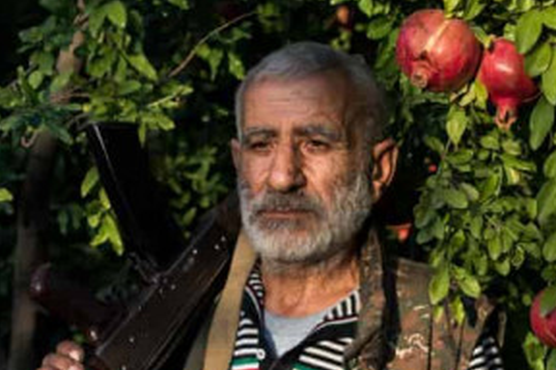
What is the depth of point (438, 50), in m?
2.335
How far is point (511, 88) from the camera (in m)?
2.318
